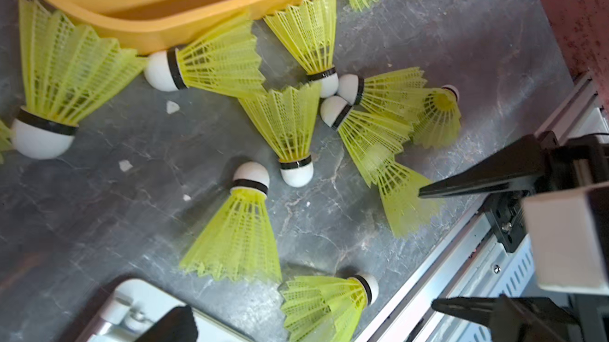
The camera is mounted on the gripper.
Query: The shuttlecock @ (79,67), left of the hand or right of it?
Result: left
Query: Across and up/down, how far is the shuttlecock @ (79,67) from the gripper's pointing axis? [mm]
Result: left: 145mm / up: 46mm
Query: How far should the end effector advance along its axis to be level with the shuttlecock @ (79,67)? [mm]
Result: about 107mm
